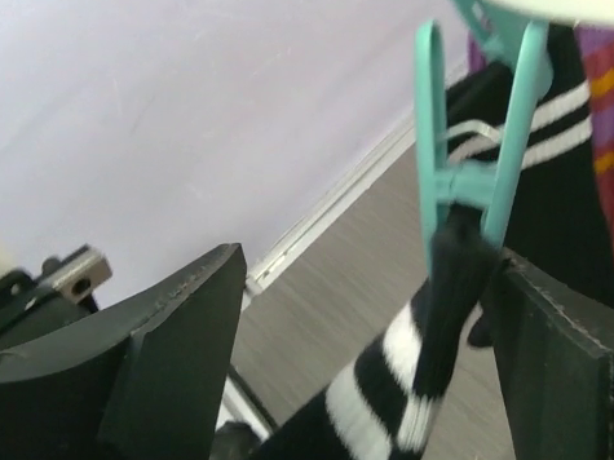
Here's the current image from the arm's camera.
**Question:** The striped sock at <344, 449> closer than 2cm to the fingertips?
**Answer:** No

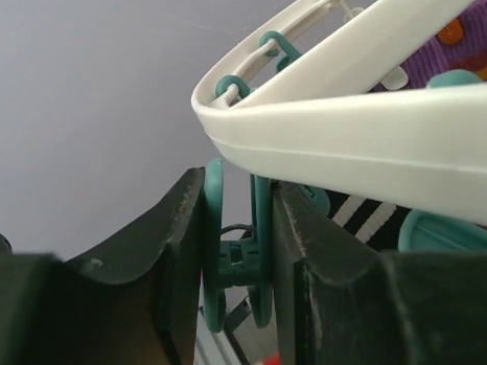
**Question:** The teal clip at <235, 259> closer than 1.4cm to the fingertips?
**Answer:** No

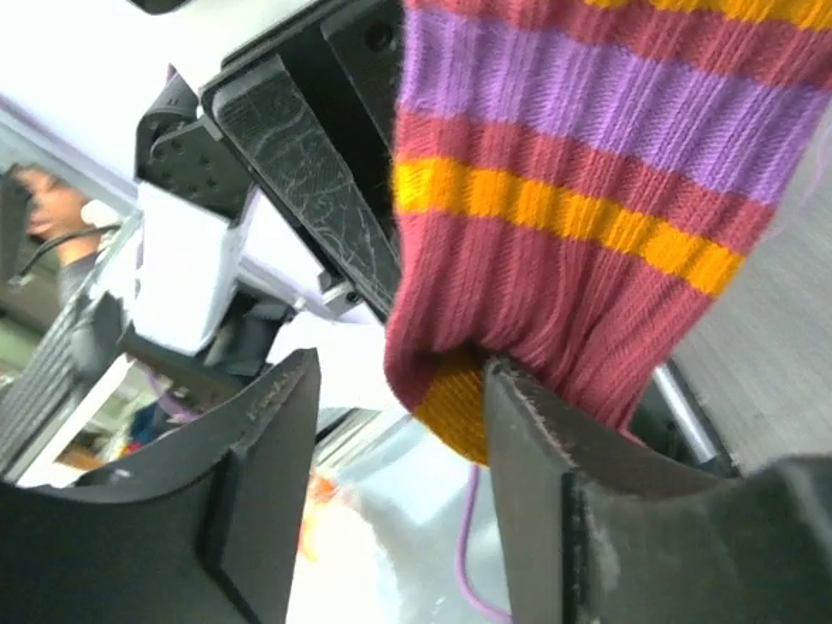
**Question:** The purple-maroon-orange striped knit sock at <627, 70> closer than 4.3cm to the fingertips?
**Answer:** No

